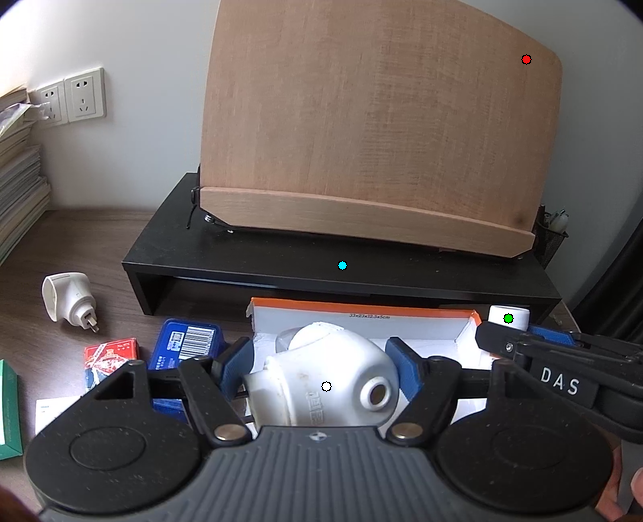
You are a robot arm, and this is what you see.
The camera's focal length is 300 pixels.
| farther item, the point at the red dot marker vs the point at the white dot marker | The point at the red dot marker. |
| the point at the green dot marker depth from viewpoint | 161 millimeters. |
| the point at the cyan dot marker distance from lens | 272 millimeters. |
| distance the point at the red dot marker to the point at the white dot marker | 373 millimeters. |
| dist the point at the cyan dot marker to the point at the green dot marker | 153 millimeters. |
